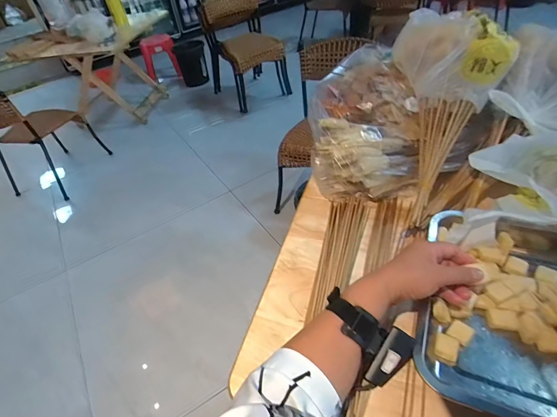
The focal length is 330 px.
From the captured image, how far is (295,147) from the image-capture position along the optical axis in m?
1.24

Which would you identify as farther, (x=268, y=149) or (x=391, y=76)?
(x=268, y=149)

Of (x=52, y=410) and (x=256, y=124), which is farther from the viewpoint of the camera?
(x=256, y=124)

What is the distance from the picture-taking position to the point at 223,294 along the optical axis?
1135mm

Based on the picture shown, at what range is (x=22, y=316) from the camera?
1.19 m

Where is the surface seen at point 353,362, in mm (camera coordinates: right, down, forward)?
(80, 166, 354)

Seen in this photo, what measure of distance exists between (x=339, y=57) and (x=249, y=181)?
1.33 meters

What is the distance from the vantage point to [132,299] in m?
1.17

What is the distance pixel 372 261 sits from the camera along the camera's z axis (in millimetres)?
538

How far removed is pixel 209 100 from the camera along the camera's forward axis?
100.82 inches

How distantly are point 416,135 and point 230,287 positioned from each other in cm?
79.4

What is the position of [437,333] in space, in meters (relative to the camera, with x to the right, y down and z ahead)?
(0.202, 0.161, 0.430)

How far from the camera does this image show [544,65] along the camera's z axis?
601 mm

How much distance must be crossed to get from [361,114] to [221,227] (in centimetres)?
89.4

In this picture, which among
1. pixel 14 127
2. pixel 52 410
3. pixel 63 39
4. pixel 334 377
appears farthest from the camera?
pixel 63 39

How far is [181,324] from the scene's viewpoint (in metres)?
1.07

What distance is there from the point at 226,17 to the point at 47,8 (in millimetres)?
1146

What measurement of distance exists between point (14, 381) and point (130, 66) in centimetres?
203.2

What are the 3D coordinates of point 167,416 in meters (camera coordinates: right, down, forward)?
(-0.316, 0.588, 0.890)

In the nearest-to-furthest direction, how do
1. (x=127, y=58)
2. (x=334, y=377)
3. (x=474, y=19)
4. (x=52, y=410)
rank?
(x=334, y=377) < (x=474, y=19) < (x=52, y=410) < (x=127, y=58)

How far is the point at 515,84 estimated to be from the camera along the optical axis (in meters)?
0.62

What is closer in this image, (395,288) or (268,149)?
(395,288)

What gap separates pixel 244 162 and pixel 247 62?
0.69 meters
